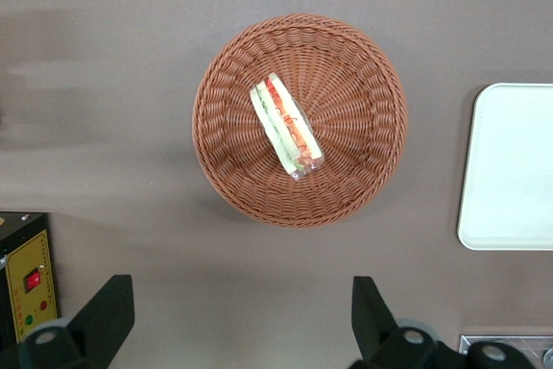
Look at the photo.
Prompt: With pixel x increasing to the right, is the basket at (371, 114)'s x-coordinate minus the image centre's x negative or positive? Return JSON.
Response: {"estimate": "positive"}

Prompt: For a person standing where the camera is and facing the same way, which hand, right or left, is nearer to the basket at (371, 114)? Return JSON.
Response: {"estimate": "right"}

